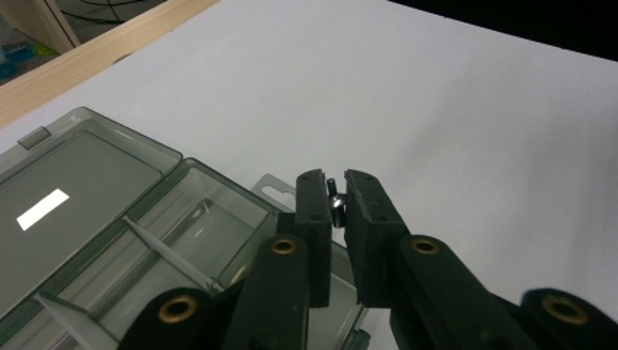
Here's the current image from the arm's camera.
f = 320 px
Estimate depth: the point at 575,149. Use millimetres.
254 mm

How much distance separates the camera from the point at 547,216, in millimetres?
217 mm

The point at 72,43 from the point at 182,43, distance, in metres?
1.21 m

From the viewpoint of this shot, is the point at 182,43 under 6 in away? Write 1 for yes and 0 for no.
0

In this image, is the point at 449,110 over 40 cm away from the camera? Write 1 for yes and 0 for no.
0

